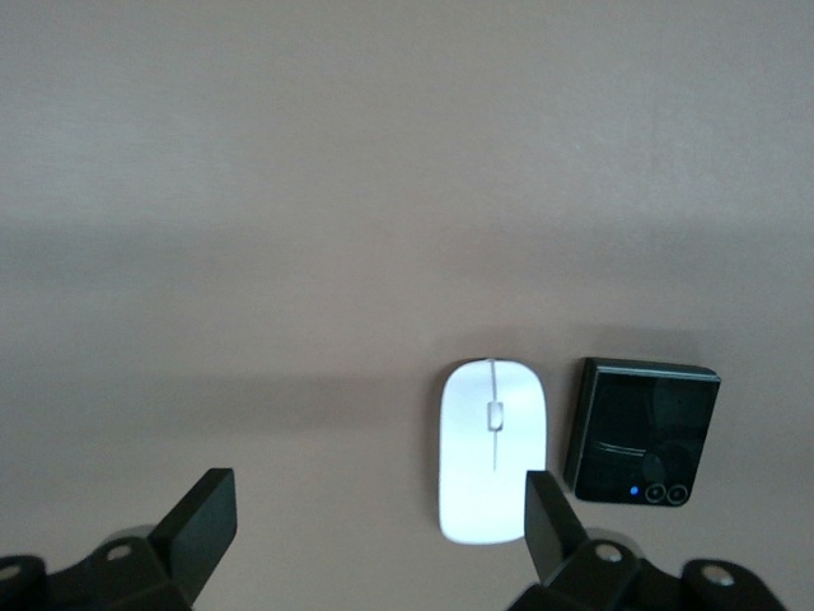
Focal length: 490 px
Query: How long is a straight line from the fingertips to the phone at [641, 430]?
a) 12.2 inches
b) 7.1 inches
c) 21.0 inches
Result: b) 7.1 inches
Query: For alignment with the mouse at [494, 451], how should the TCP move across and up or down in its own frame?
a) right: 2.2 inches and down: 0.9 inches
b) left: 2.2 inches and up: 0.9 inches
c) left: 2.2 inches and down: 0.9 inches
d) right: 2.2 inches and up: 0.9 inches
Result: a) right: 2.2 inches and down: 0.9 inches
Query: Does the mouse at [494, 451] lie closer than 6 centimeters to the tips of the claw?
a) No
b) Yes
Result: a) No
